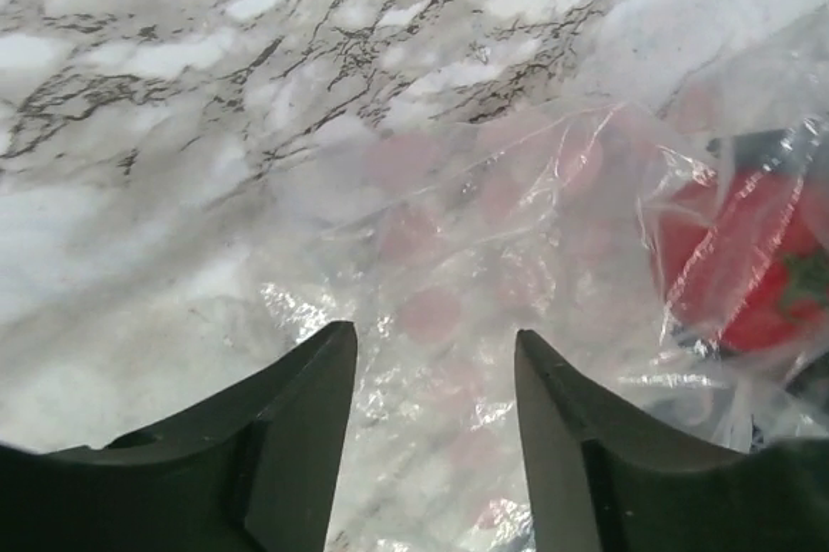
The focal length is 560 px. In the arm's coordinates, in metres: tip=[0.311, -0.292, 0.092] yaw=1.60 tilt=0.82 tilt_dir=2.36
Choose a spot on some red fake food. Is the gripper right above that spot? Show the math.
Red fake food: at (752, 266)
Spot straight below the gripper: (313, 271)
Gap right in the image ≈ 0.118 m
Gap up in the image ≈ 0.004 m
Image right, in the arm's axes = (cos(yaw), sin(yaw)) = (cos(1.60), sin(1.60)) = (-0.029, 1.000)
Image up, in the arm's axes = (-sin(yaw), cos(yaw)) = (-1.000, -0.029)
Move = gap right × image right + gap up × image up = 0.118 × (-0.029, 1.000) + 0.004 × (-1.000, -0.029) = (-0.007, 0.118) m
Target = tip + move = (0.311, -0.292) + (-0.007, 0.118) = (0.304, -0.174) m
Distance to move = √((-0.007)² + 0.118²) = 0.118 m
Lined up (within 0.02 m)? 0.118 ≥ 0.02, so no
